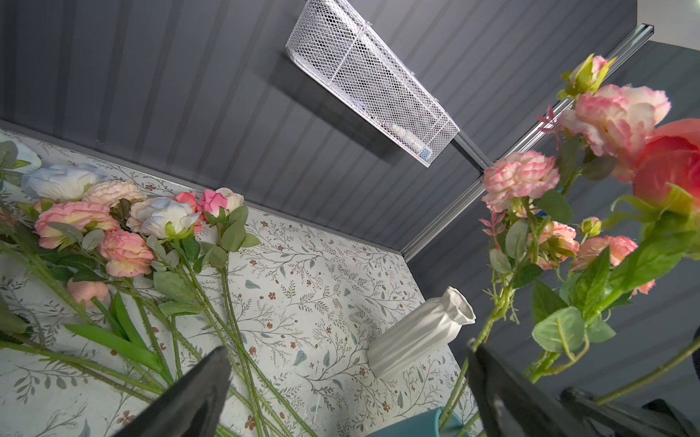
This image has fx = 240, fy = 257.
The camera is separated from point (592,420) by 201 mm.
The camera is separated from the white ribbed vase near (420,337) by 471 mm.
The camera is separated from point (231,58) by 459 mm.
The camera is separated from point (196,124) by 516 mm.
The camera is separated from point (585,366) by 601 mm.
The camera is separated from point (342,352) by 524 mm.
